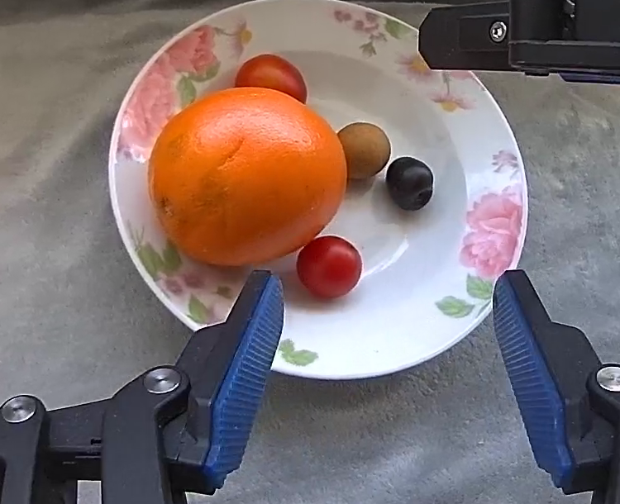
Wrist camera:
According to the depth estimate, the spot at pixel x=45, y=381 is 18 cm from the camera.
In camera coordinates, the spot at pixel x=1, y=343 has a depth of 18 cm.
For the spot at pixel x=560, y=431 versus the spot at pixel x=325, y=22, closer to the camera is the spot at pixel x=560, y=431.
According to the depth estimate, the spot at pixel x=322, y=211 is 18 cm from the camera.
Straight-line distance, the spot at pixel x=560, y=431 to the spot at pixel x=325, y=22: 22 cm.
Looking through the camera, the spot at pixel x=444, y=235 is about 22 cm away.
